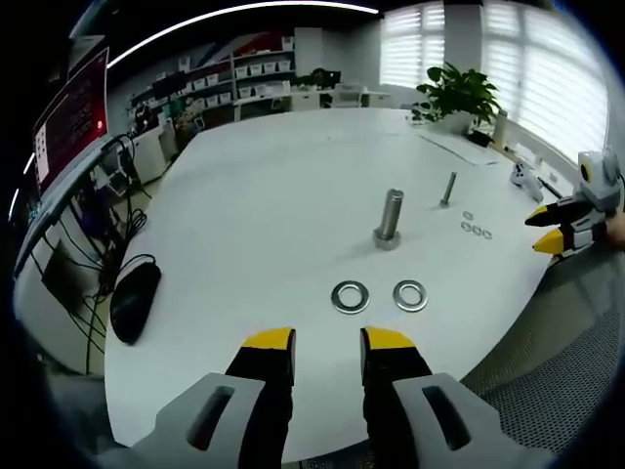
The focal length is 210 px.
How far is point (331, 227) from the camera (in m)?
0.262
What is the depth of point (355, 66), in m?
3.375
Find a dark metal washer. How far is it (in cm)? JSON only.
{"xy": [350, 283], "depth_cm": 20.0}
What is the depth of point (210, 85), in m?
3.354
